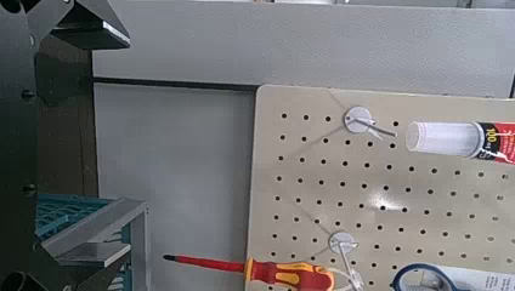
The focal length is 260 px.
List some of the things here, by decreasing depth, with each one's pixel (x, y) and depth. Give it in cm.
beige pegboard: [313, 178], 36.4 cm
white pegboard hook: [358, 119], 34.9 cm
red yellow screwdriver: [298, 275], 29.2 cm
white red plastic bottle: [480, 141], 23.4 cm

